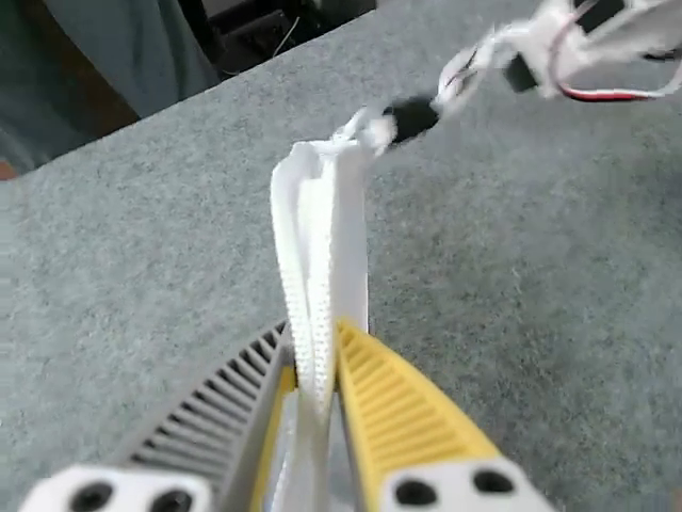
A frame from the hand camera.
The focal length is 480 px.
Checking: how far is the surface at (280, 369) from my camera right now (centimeters)? 10.7
For this photo, is the surface at (586, 230) or the surface at (21, 182) closer to the camera? surface at (586, 230)
Quick one: depth of the surface at (503, 298) (centimeters)? 35.3
Range to the surface at (539, 216) (centimeters)? 38.7
Does the surface at (29, 408) lie beyond 77 centimetres of the camera? Nope.
Estimate how far from the lens the surface at (601, 289) is. I need it in centimeters. 34.8
